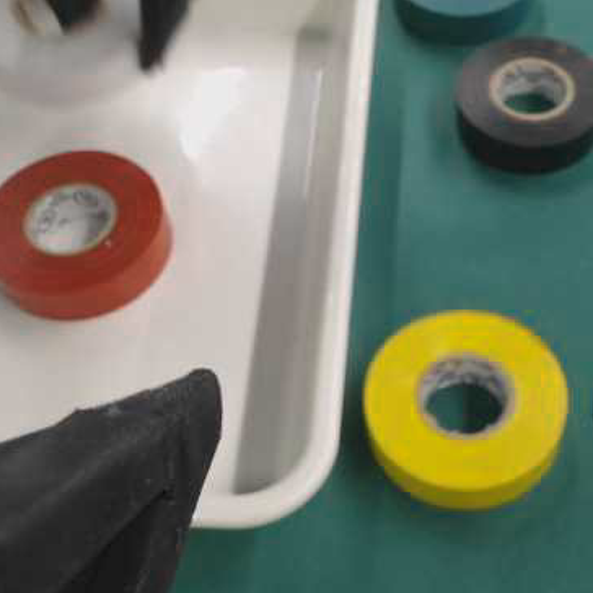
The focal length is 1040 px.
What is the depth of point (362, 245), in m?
0.441
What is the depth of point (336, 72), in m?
0.466
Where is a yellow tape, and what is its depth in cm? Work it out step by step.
Location: (478, 471)
Opposite edges: (365, 410), (566, 410)
Apparent span = 566 - 365 = 201 px
Real span ≈ 7.3 cm
Distance = focal length × real span / apparent span = 1040 × 7.3 / 201 = 37.8 cm
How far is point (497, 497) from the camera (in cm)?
37.0
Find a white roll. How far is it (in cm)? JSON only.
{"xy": [43, 64], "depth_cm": 40.4}
